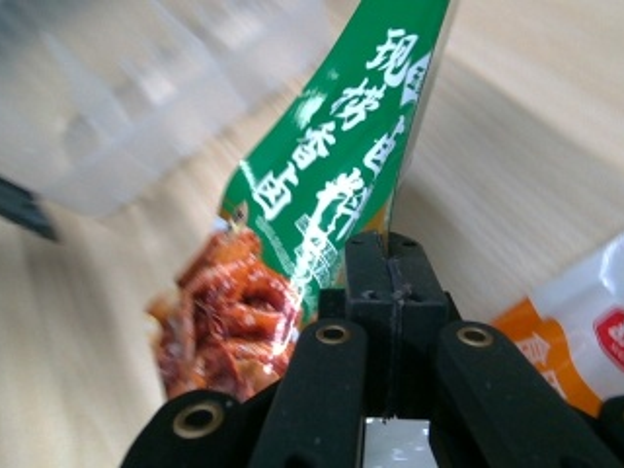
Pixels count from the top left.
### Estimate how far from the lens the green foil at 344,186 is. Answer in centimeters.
Maybe 16.9 cm.

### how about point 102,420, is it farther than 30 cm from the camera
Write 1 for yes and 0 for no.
0

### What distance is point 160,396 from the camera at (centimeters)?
Point 160,396 sits about 22.8 cm away.

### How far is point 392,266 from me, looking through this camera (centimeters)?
Estimated at 9.1 cm.

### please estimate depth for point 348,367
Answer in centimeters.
The depth is 6.2 cm.

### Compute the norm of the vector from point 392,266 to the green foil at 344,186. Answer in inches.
roughly 3.2 in

